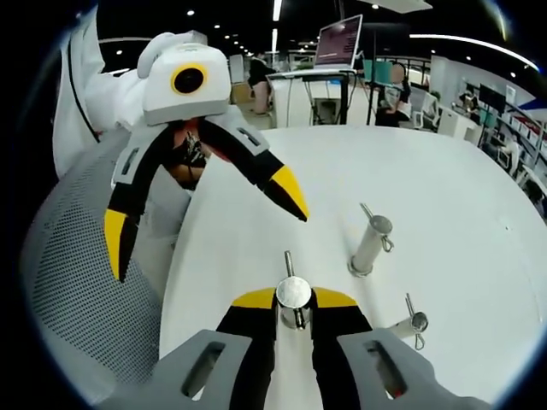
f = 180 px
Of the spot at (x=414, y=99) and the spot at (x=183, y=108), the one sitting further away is the spot at (x=414, y=99).
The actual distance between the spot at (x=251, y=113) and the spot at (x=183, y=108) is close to 399.8 centimetres.
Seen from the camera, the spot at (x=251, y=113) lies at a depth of 351.4 centimetres.
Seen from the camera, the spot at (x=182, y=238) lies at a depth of 20.9 centimetres.
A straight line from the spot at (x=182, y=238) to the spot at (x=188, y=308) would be 9.8 centimetres long.
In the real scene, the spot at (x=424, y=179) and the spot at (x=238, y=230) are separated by 34.0 centimetres, point to point.
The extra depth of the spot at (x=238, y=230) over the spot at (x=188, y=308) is 7.3 centimetres.
